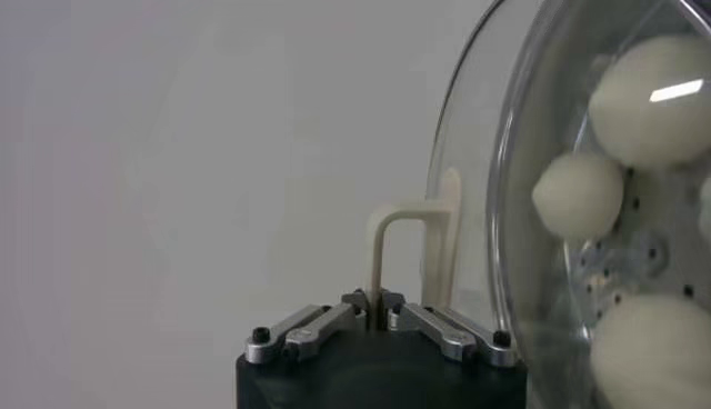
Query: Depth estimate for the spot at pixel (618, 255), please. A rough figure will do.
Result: 265 millimeters
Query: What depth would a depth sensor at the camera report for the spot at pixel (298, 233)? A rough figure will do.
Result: 500 millimeters
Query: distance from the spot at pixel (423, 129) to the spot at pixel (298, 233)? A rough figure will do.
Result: 220 millimeters
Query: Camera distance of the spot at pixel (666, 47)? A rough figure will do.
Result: 211 millimeters
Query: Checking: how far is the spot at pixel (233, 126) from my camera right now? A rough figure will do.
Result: 499 millimeters
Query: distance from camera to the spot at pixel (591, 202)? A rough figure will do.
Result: 259 millimeters
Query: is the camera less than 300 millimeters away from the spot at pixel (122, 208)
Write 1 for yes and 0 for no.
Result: 0
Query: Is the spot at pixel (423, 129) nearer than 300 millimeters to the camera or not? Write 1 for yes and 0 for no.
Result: 0
